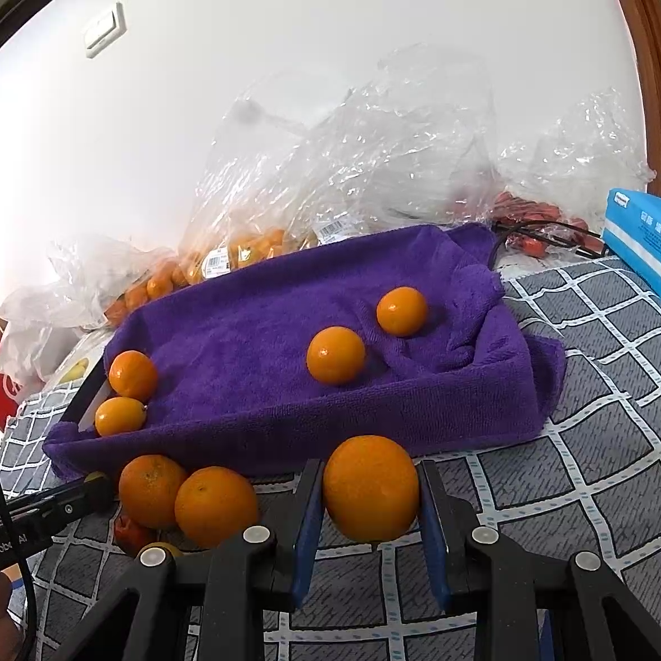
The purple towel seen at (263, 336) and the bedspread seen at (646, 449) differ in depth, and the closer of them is the bedspread.
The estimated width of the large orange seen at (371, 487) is 3 cm.
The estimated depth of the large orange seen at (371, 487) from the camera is 10 cm.
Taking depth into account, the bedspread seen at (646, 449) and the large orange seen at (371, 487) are 12 cm apart.
